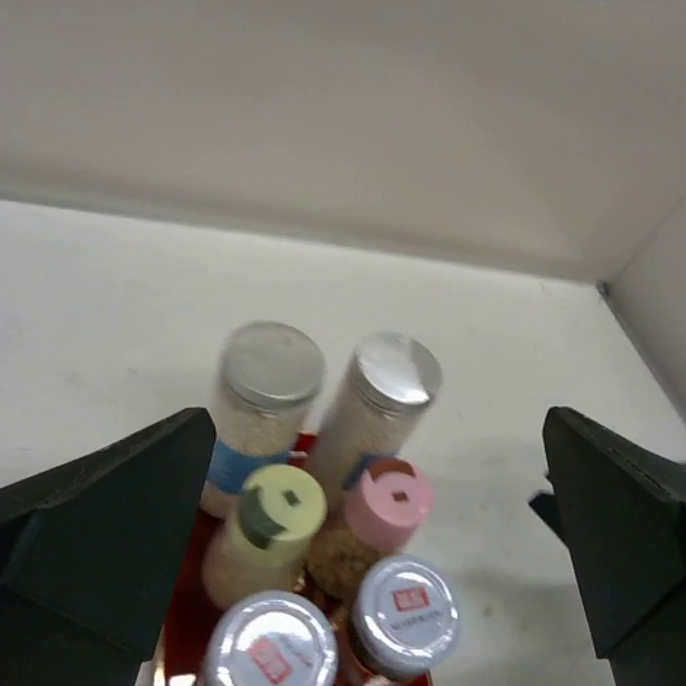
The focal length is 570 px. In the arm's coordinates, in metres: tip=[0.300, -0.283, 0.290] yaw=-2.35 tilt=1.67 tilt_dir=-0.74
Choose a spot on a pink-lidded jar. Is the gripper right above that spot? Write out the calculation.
Pink-lidded jar: at (386, 506)
Going straight down, the gripper lands at: (239, 646)
Offset right in the picture ≈ 0.069 m
Offset up in the picture ≈ 0.084 m
Picture right, in the arm's axes = (cos(yaw), sin(yaw)) = (cos(-2.35), sin(-2.35)) = (-0.703, -0.711)
Picture up, in the arm's axes = (-sin(yaw), cos(yaw)) = (0.711, -0.703)
Move = offset right * picture right + offset up * picture up = 0.069 * (-0.703, -0.711) + 0.084 * (0.711, -0.703) = (0.011, -0.108) m
Target = tip + move = (0.300, -0.283) + (0.011, -0.108) = (0.311, -0.391) m
Distance to move = sqrt(0.011^2 + (-0.108)^2) = 0.109 m
Lined up (within 0.02 m)? 0.109 >= 0.02, so no
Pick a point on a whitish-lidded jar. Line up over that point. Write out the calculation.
Whitish-lidded jar: at (270, 375)
Going straight down, the gripper lands at: (239, 646)
Offset right in the picture ≈ -0.018 m (measured in the arm's xy plane; from this camera angle, the point appears right of the landing spot)
Offset up in the picture ≈ 0.122 m
Picture right, in the arm's axes = (cos(yaw), sin(yaw)) = (cos(-2.35), sin(-2.35)) = (-0.703, -0.711)
Picture up, in the arm's axes = (-sin(yaw), cos(yaw)) = (0.711, -0.703)
Move = offset right * picture right + offset up * picture up = -0.018 * (-0.703, -0.711) + 0.122 * (0.711, -0.703) = (0.099, -0.073) m
Target = tip + move = (0.300, -0.283) + (0.099, -0.073) = (0.399, -0.356) m
Distance to move = sqrt(0.099^2 + (-0.073)^2) = 0.123 m
Already lined up (within 0.02 m)? 0.123 >= 0.02, so no
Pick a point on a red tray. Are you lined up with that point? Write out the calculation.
Red tray: at (192, 618)
Going straight down, the gripper lands at: (239, 646)
Offset right in the picture ≈ -0.020 m
Offset up in the picture ≈ 0.041 m
Picture right, in the arm's axes = (cos(yaw), sin(yaw)) = (cos(-2.35), sin(-2.35)) = (-0.703, -0.711)
Picture up, in the arm's axes = (-sin(yaw), cos(yaw)) = (0.711, -0.703)
Move = offset right * picture right + offset up * picture up = -0.020 * (-0.703, -0.711) + 0.041 * (0.711, -0.703) = (0.043, -0.015) m
Target = tip + move = (0.300, -0.283) + (0.043, -0.015) = (0.343, -0.298) m
Distance to move = sqrt(0.043^2 + (-0.015)^2) = 0.046 m
Lined up (within 0.02 m)? 0.046 >= 0.02, so no
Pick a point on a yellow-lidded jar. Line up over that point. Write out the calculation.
Yellow-lidded jar: at (257, 552)
Going straight down, the gripper lands at: (239, 646)
Offset right in the picture ≈ 0.002 m
Offset up in the picture ≈ 0.051 m
Picture right, in the arm's axes = (cos(yaw), sin(yaw)) = (cos(-2.35), sin(-2.35)) = (-0.703, -0.711)
Picture up, in the arm's axes = (-sin(yaw), cos(yaw)) = (0.711, -0.703)
Move = offset right * picture right + offset up * picture up = 0.002 * (-0.703, -0.711) + 0.051 * (0.711, -0.703) = (0.035, -0.037) m
Target = tip + move = (0.300, -0.283) + (0.035, -0.037) = (0.335, -0.320) m
Distance to move = sqrt(0.035^2 + (-0.037)^2) = 0.051 m
Already lined up (within 0.02 m)? 0.051 >= 0.02, so no
